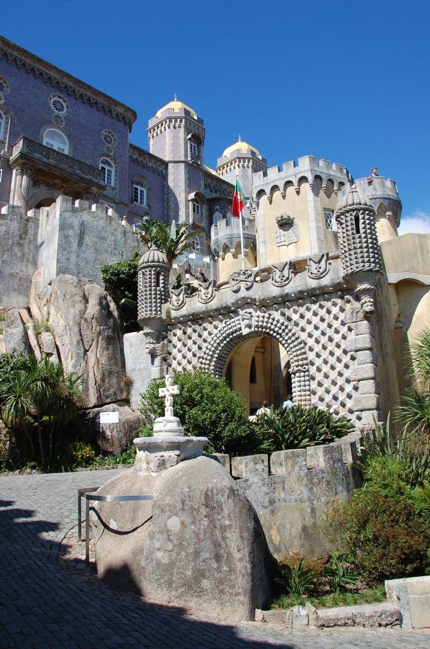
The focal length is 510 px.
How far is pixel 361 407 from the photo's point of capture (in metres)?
15.0

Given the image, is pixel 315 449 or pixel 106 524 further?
pixel 315 449

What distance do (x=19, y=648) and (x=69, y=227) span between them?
887 inches

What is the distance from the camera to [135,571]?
720 centimetres

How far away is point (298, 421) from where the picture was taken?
43.0ft

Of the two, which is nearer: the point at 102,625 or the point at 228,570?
the point at 102,625

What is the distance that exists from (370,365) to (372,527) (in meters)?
6.70

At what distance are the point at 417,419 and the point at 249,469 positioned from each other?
545 cm

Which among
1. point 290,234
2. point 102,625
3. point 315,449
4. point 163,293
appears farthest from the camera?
point 290,234

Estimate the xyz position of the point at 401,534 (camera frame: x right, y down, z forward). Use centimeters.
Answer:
(331, 373, 900)

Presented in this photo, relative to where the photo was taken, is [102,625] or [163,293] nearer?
[102,625]

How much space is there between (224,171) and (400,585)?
173ft

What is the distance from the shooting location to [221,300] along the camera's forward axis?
18625 mm

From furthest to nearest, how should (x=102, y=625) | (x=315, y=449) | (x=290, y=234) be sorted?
(x=290, y=234) → (x=315, y=449) → (x=102, y=625)

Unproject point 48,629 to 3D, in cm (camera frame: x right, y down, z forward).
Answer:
(-184, 336, 559)

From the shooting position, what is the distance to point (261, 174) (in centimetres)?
2705

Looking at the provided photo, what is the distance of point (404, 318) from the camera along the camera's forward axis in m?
19.0

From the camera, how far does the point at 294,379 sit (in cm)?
1659

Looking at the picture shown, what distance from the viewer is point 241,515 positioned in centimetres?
732

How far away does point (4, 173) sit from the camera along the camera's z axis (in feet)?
108

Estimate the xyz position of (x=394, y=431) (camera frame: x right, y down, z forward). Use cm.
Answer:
(569, 337, 1603)

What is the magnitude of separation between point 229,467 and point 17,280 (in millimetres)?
19051

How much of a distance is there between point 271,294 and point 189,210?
1255 inches
